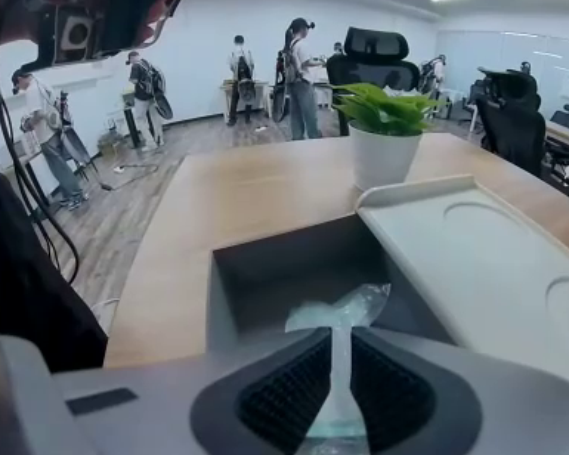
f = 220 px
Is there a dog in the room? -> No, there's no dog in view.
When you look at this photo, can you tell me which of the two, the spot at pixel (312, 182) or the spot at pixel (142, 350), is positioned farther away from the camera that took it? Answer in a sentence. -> That would be the spot at pixel (312, 182).
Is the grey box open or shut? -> The grey box is open.
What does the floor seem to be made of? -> It looks like wood or wood-effect planks.
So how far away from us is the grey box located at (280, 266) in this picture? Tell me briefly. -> 20.0 cm, roughly.
